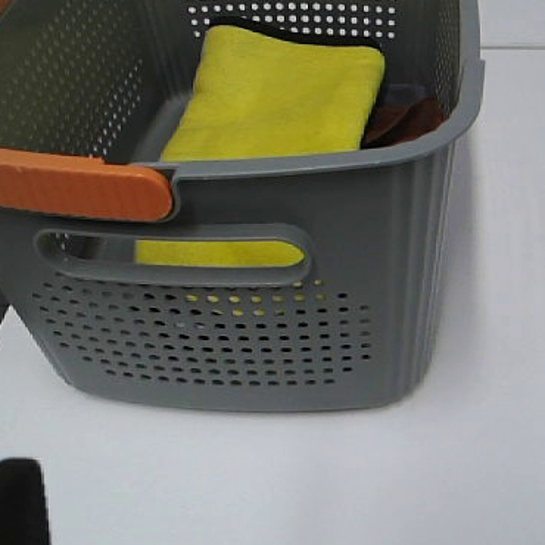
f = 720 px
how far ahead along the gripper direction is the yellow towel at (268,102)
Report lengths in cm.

43.5 centimeters

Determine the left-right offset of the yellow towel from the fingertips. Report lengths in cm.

Left: 4.6 centimeters

